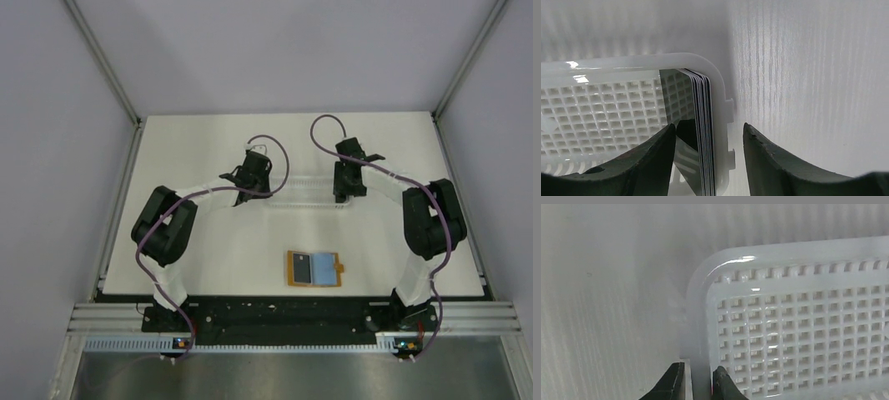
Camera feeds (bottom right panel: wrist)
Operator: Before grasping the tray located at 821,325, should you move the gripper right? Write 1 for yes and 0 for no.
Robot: 1
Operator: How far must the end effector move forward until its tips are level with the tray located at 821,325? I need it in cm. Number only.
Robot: 4
